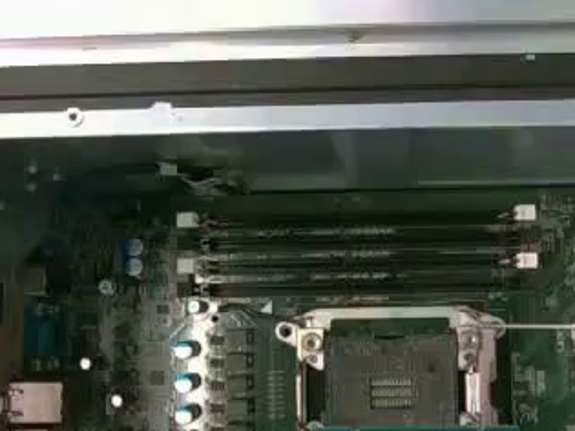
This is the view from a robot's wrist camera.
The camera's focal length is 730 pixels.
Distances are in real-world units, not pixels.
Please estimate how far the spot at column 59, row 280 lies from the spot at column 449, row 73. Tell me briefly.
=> roughly 228 mm
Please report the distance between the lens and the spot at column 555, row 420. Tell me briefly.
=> Maybe 306 mm.
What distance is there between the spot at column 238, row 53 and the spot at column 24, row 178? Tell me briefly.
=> Close to 136 mm.
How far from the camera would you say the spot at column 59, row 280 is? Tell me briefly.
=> I'd estimate 344 mm.
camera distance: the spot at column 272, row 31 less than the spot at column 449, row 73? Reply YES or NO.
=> NO.
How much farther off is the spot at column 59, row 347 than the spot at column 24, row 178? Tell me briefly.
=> About 58 mm.
